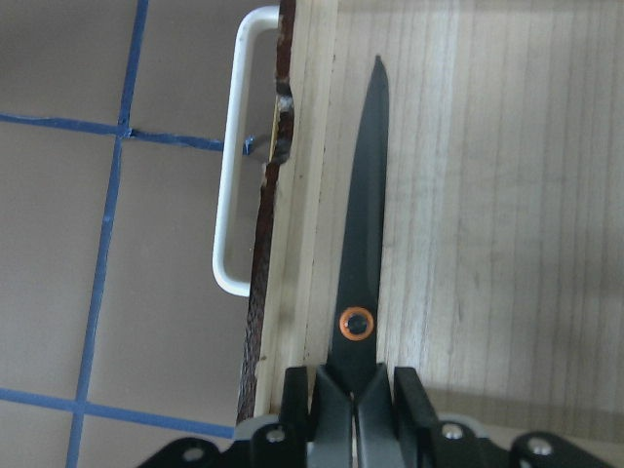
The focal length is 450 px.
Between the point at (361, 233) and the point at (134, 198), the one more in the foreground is the point at (361, 233).
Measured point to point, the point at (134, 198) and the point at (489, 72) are 30.7 cm apart.
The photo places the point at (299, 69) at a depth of 24.2 cm.
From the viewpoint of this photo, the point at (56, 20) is 41.9 cm away.
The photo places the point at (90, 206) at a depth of 40.9 cm.
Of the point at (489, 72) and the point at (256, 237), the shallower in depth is the point at (256, 237).
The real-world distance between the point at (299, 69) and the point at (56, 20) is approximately 31.3 cm.
